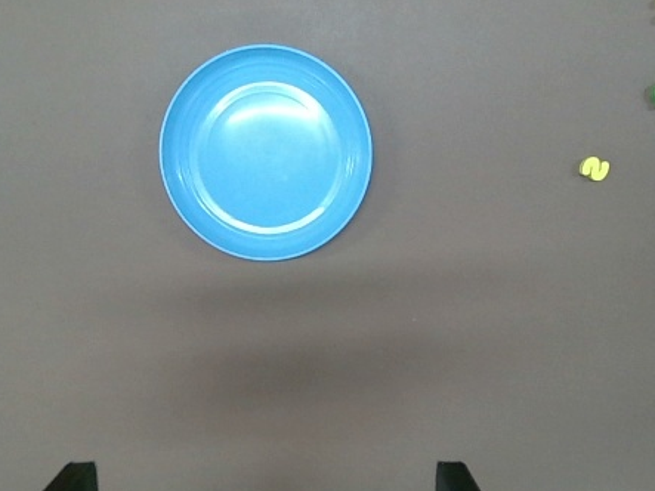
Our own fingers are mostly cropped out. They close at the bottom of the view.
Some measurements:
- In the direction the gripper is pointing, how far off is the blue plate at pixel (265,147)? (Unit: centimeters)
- roughly 39.3 centimeters
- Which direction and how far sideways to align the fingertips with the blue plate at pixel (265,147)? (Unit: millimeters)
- left: 28 millimeters
